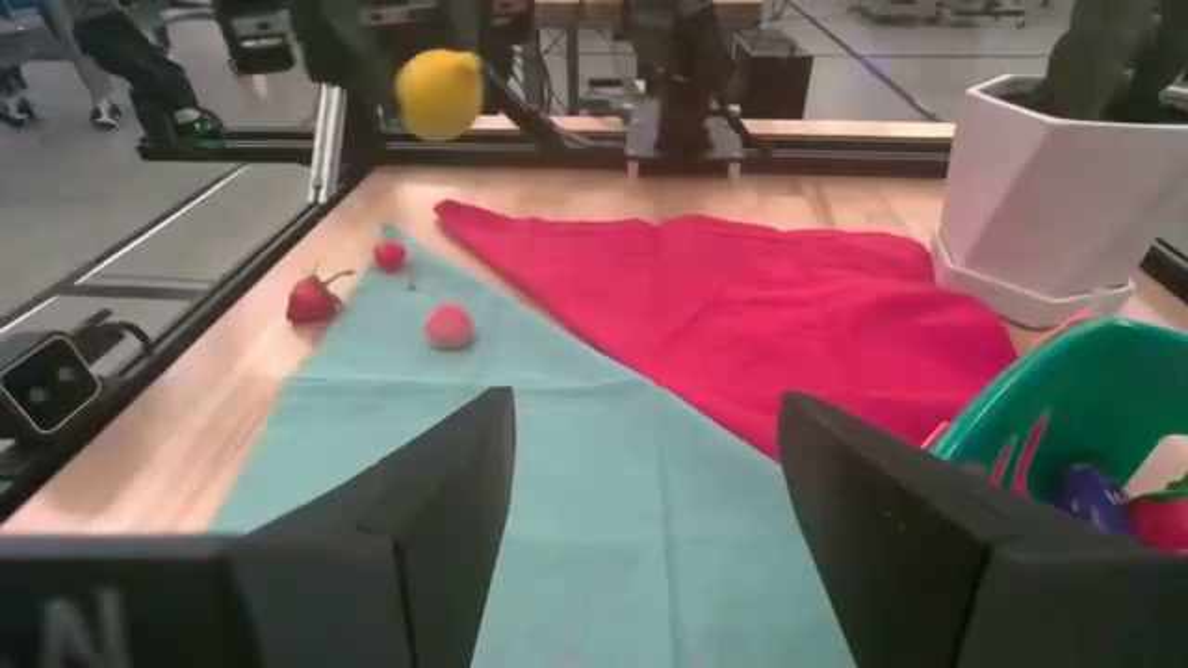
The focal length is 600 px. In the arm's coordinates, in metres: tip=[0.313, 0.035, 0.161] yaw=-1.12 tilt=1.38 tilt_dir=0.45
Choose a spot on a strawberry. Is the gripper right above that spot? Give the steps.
Strawberry: at (316, 305)
Spot straight below the gripper: below the image
Error right in the image ≈ -0.209 m
Error up in the image ≈ 0.290 m
Image right, in the arm's axes = (cos(yaw), sin(yaw)) = (cos(-1.12), sin(-1.12)) = (0.436, -0.900)
Image up, in the arm's axes = (-sin(yaw), cos(yaw)) = (0.900, 0.436)
Move = error right * image right + error up * image up = -0.209 * (0.436, -0.900) + 0.290 * (0.900, 0.436) = (0.170, 0.315) m
Goal = tip + move = (0.313, 0.035) + (0.170, 0.315) = (0.483, 0.350) m
Length of the move = sqrt(0.170^2 + 0.315^2) = 0.358 m
Lined up (within 0.02 m)? 0.358 >= 0.02, so no
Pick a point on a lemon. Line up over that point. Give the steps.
Lemon: at (439, 77)
Spot straight below the gripper: below the image
Error right in the image ≈ -0.088 m
Error up in the image ≈ 0.247 m
Image right, in the arm's axes = (cos(yaw), sin(yaw)) = (cos(-1.12), sin(-1.12)) = (0.436, -0.900)
Image up, in the arm's axes = (-sin(yaw), cos(yaw)) = (0.900, 0.436)
Move = error right * image right + error up * image up = -0.088 * (0.436, -0.900) + 0.247 * (0.900, 0.436) = (0.184, 0.187) m
Goal = tip + move = (0.313, 0.035) + (0.184, 0.187) = (0.497, 0.222) m
Length of the move = sqrt(0.184^2 + 0.187^2) = 0.262 m
Lined up already (within 0.02 m)? 0.262 >= 0.02, so no
